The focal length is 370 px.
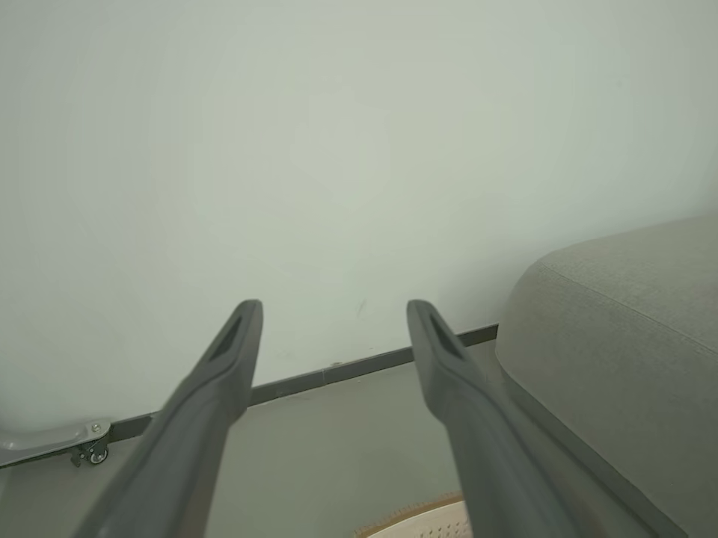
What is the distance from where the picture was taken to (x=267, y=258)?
2.303ft

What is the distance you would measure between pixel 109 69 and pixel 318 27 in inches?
12.74

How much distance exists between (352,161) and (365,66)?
0.517 ft

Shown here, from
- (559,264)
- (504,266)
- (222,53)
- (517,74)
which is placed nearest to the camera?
(222,53)

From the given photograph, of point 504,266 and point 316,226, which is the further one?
point 504,266

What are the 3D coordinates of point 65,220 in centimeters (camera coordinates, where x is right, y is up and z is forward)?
(-47.9, 8.1, 56.1)

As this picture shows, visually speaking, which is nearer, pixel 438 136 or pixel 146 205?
pixel 146 205

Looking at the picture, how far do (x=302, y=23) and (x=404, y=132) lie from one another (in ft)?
0.82

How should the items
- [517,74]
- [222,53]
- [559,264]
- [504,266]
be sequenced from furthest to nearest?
[504,266] > [517,74] > [559,264] > [222,53]

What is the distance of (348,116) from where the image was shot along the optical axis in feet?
2.13

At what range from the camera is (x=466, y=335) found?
96.6 cm

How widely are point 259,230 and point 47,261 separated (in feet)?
1.18

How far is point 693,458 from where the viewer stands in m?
0.41

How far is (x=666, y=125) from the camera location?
0.88m

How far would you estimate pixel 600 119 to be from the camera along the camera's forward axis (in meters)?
0.81

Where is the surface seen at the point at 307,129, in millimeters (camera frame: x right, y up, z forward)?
(-90, 244, 639)

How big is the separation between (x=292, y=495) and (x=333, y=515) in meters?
0.08

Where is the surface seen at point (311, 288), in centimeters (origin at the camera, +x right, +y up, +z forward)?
(-10.0, -4.0, 75.8)

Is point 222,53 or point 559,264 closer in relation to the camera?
point 222,53

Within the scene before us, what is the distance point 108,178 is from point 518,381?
811 millimetres

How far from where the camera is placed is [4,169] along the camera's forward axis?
51.2cm

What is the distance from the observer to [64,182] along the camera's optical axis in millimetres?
545

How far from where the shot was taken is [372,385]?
2.830 ft
